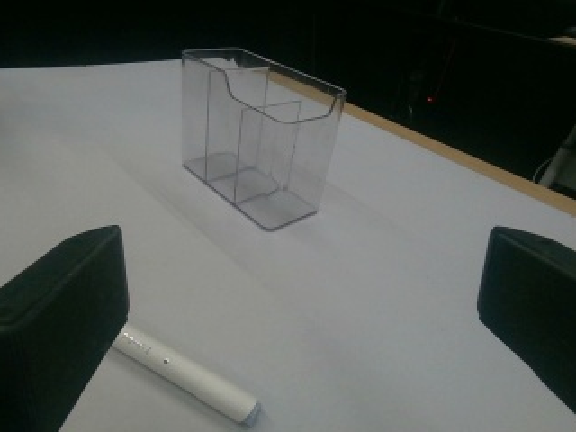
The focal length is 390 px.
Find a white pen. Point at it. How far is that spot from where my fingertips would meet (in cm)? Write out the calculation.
Where the fingertips would meet: at (291, 238), depth ~ 11.2 cm
White pen: at (209, 387), depth ~ 17.4 cm
Ahead = object depth - fingertip depth = 17.4 - 11.2 = 6.2 cm
Right of the fingertips ~ -3.2 cm
Down from the fingertips ~ 7.0 cm
Distance = sqrt(ahead**2 + right**2 + down**2) = sqrt(6.2**2 + (-3.2)**2 + 7.0**2) = 9.9 cm
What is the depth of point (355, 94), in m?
1.74
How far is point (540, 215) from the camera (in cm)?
37.2
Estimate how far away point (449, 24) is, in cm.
108.8
